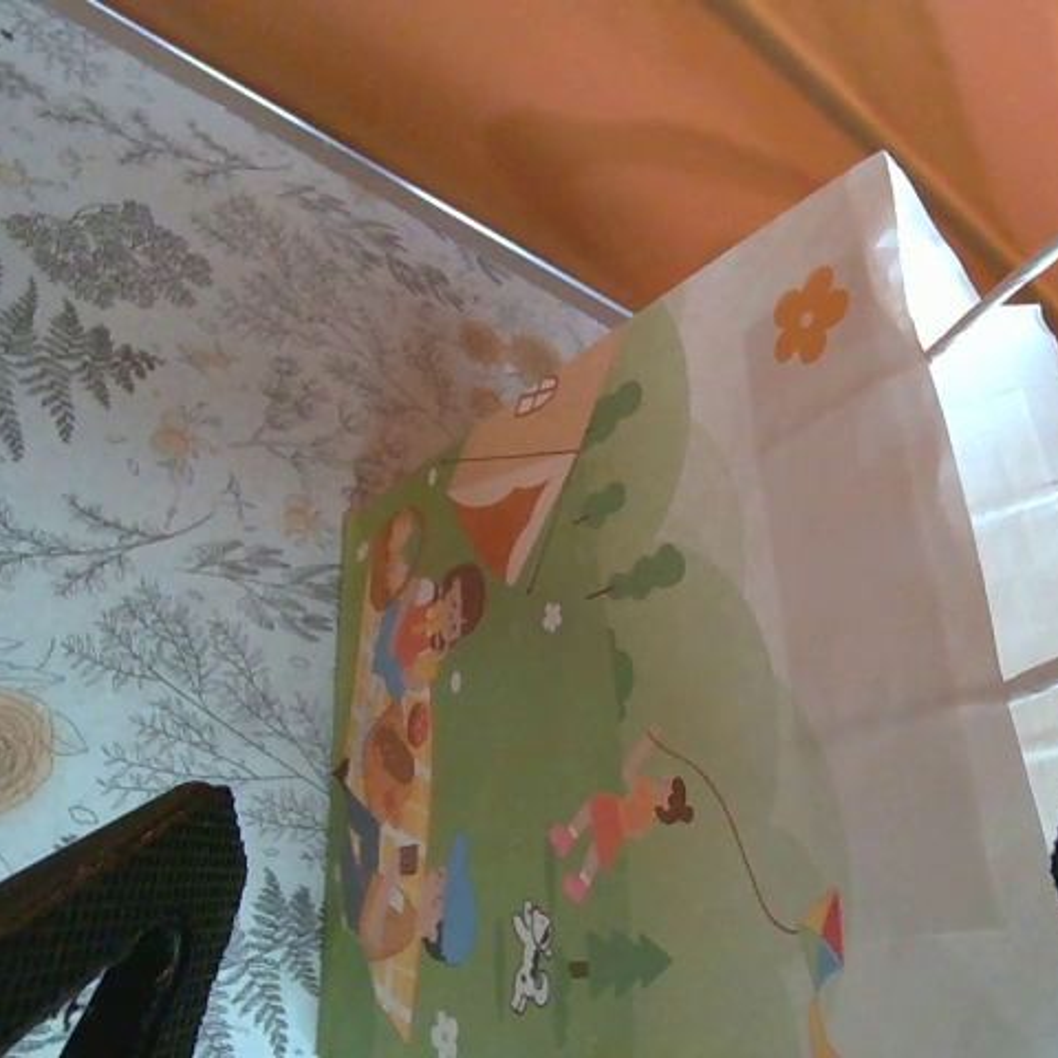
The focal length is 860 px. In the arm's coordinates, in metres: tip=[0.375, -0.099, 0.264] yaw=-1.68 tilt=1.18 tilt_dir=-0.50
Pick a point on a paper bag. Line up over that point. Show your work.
Paper bag: at (679, 737)
Going straight down, the gripper lands at: (65, 974)
Offset right in the image: about 0.079 m
Offset up in the image: about 0.046 m
Image right, in the arm's axes = (cos(yaw), sin(yaw)) = (cos(-1.68), sin(-1.68)) = (-0.109, -0.994)
Image up, in the arm's axes = (-sin(yaw), cos(yaw)) = (0.994, -0.109)
Move = offset right * image right + offset up * image up = 0.079 * (-0.109, -0.994) + 0.046 * (0.994, -0.109) = (0.037, -0.084) m
New position = tip + move = (0.375, -0.099) + (0.037, -0.084) = (0.412, -0.183) m
Distance to move = sqrt(0.037^2 + (-0.084)^2) = 0.092 m
Lined up before the move (within 0.02 m)? 0.092 >= 0.02, so no
